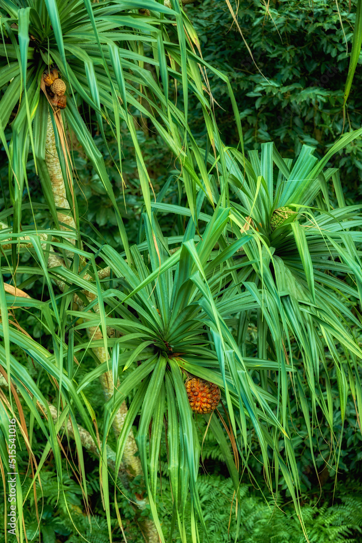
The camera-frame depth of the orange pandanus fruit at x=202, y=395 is 3.1 metres.
